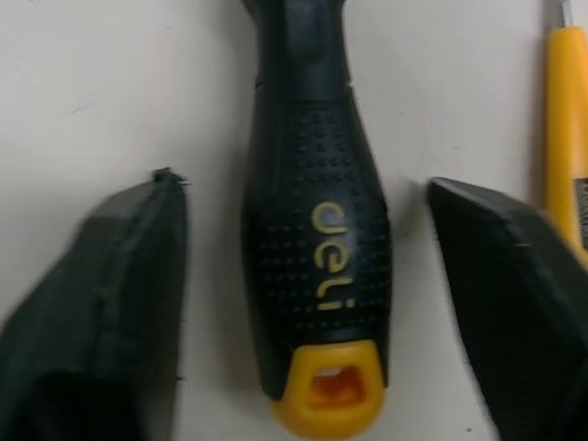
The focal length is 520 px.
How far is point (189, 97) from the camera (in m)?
0.106
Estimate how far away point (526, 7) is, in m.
0.113
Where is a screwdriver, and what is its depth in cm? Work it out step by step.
Location: (315, 227)
Edge pixels: (249, 149), (368, 149)
Span in pixels = 368 - 249 = 119 px
Physical span ≈ 2.1 cm
Depth = focal length · physical span / span in pixels = 520 · 2.1 / 119 = 9.2 cm
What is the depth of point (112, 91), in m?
0.106
